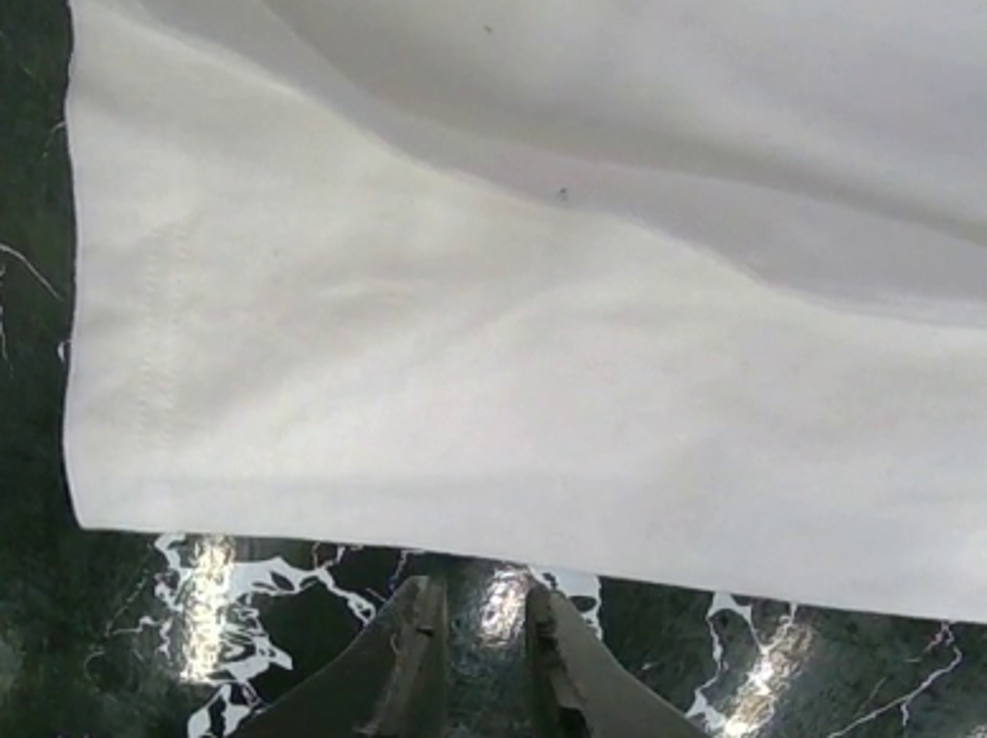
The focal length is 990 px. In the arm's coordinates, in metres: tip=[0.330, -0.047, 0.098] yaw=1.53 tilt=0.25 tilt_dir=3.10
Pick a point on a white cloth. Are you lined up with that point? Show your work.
White cloth: at (795, 229)
Where the gripper would land: (490, 364)
Offset right in the image ≈ 0.060 m
Offset up in the image ≈ 0.030 m
Image right, in the arm's axes = (cos(yaw), sin(yaw)) = (cos(1.53), sin(1.53)) = (0.041, 0.999)
Image up, in the arm's axes = (-sin(yaw), cos(yaw)) = (-0.999, 0.041)
Move = offset right × image right + offset up × image up = 0.060 × (0.041, 0.999) + 0.030 × (-0.999, 0.041) = (-0.028, 0.061) m
Goal = tip + move = (0.330, -0.047) + (-0.028, 0.061) = (0.302, 0.014) m
Distance to move = √((-0.028)² + 0.061²) = 0.067 m
Lined up (within 0.02 m)? 0.067 ≥ 0.02, so no
